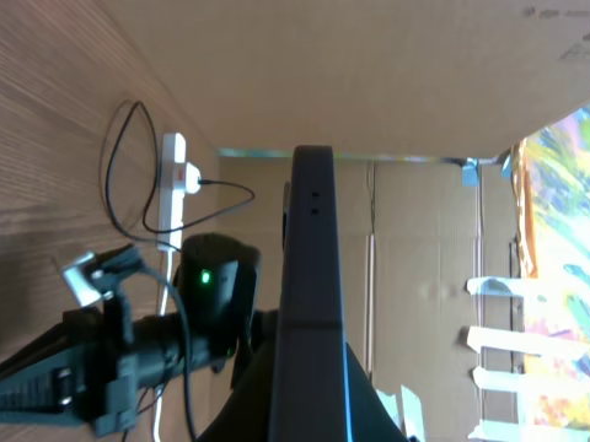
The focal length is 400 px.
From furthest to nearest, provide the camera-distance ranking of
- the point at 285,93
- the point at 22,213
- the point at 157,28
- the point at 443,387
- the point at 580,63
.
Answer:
the point at 443,387 > the point at 285,93 > the point at 580,63 > the point at 157,28 > the point at 22,213

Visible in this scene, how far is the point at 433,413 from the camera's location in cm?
109.1

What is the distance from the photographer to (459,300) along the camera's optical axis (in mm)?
1122

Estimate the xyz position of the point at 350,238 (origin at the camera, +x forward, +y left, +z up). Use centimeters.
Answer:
(114.1, -15.9, -5.1)

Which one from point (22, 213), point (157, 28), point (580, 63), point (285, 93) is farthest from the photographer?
point (285, 93)

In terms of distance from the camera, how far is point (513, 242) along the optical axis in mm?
1139

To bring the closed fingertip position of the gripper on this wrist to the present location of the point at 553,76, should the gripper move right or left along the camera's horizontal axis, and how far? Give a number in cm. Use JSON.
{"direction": "right", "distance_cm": 41.0}

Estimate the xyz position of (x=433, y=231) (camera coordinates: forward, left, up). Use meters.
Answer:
(1.141, -0.395, -0.030)

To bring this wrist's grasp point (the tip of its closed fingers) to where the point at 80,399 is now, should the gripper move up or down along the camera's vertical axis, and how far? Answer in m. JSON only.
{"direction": "down", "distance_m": 0.095}

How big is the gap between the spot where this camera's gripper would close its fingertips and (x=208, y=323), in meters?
0.26

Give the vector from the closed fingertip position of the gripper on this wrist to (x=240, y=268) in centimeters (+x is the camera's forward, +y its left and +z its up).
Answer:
(24.4, 4.5, -0.6)

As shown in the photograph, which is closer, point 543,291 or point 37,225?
point 37,225

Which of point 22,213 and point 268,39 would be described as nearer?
point 22,213

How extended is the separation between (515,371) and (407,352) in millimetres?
307

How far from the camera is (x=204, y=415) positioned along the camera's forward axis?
3.374 feet

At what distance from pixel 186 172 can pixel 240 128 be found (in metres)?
0.29

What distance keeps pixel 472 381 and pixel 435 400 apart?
117mm

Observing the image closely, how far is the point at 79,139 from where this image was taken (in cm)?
43.1

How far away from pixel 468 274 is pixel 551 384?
1.241 ft

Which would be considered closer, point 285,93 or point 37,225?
point 37,225

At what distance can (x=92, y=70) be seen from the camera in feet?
1.49

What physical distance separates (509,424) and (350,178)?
81.0 cm

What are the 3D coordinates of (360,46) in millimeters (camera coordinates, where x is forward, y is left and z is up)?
(557, -92, 245)

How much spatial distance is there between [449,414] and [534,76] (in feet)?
2.93

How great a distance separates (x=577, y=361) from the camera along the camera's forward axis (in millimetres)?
1108

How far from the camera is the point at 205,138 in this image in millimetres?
1001

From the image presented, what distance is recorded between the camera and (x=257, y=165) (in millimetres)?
1179
